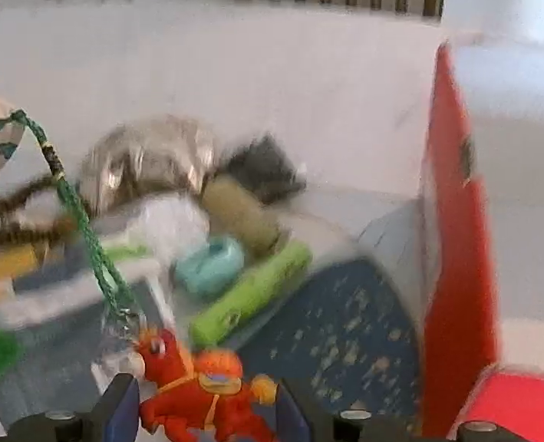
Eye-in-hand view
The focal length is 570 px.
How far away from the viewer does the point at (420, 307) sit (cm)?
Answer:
Approximately 30.6 cm.
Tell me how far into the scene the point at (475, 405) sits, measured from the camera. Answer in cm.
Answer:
It's roughly 16.6 cm from the lens.
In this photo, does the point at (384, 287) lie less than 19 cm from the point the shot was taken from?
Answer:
Nope.
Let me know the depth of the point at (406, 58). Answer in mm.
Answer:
Looks like 510 mm.
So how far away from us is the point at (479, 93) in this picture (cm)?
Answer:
The depth is 31.4 cm.
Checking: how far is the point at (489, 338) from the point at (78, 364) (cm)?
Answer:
Just about 17.4 cm.
